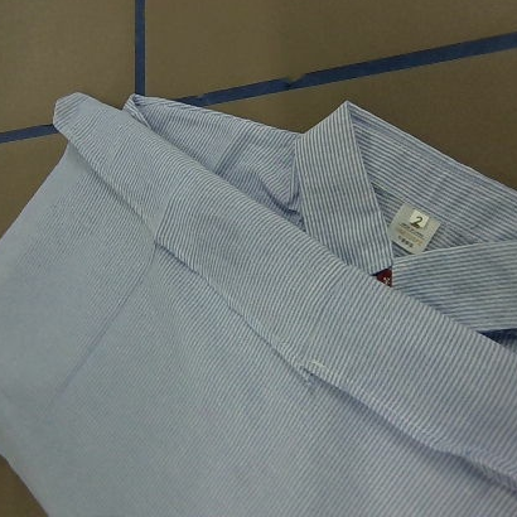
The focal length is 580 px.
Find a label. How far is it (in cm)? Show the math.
Position in the image: (412, 227)
Edges: (393, 218), (429, 239)
Size in pixels = √((429 − 393)² + (239 − 218)²) = 42 px
Actual size ≈ 2.3 cm
Distance = focal length × actual size ÷ size in pixels = 580 × 2.3 ÷ 42 = 31.8 cm
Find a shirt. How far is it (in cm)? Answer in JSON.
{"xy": [179, 341], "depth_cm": 38.7}
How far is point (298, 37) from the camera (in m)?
0.403
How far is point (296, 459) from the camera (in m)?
0.335
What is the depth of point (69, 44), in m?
0.496
